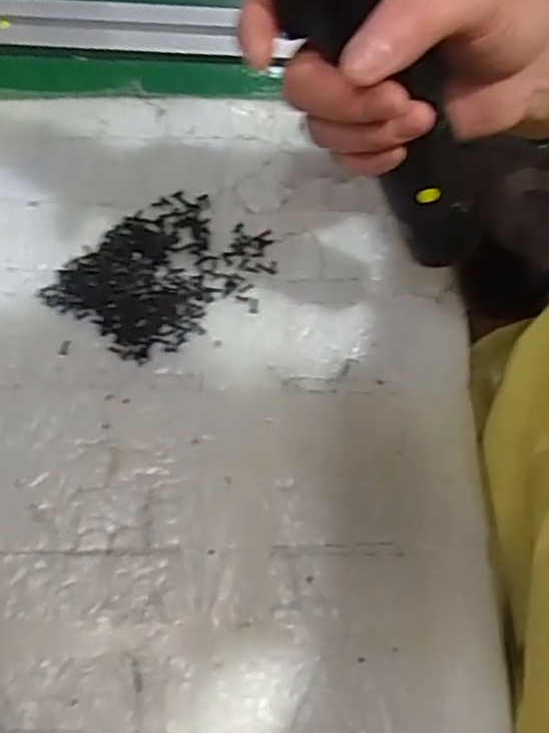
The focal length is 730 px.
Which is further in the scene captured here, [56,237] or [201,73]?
[201,73]

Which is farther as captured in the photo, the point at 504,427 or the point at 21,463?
the point at 504,427

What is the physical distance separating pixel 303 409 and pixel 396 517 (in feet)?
0.217

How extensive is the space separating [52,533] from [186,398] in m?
0.088

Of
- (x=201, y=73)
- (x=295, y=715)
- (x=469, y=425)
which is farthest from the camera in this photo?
(x=201, y=73)

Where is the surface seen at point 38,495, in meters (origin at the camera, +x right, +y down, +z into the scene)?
(-0.111, 0.059, 0.345)

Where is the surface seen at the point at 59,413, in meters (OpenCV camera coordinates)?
(-0.106, 0.021, 0.359)

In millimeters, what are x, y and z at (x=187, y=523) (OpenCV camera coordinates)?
(-41, 71, 347)

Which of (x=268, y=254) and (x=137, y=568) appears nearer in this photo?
(x=137, y=568)

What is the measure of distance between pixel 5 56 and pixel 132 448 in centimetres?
26.5

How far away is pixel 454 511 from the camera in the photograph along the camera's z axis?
354 millimetres

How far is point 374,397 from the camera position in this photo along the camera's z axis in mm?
372

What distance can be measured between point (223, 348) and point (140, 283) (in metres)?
0.056

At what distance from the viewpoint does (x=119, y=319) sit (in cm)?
37.4

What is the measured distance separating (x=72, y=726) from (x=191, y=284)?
0.207 meters

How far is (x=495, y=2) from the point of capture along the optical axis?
234 millimetres

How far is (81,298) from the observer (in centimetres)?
37.6

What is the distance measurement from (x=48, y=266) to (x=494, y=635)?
10.96 inches

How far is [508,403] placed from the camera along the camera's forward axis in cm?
39.4

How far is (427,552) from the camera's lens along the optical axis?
1.144 ft

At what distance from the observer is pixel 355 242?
0.395 meters

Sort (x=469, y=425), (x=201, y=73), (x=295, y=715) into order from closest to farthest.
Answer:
(x=295, y=715), (x=469, y=425), (x=201, y=73)

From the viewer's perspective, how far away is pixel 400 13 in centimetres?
22.3
